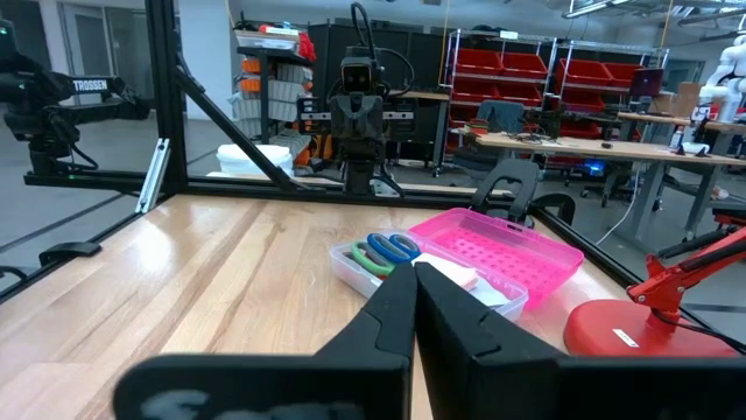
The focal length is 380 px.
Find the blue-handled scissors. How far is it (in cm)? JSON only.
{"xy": [398, 249], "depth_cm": 46.9}
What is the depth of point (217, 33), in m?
4.677
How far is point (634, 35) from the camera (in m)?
4.622
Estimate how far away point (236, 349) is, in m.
0.340
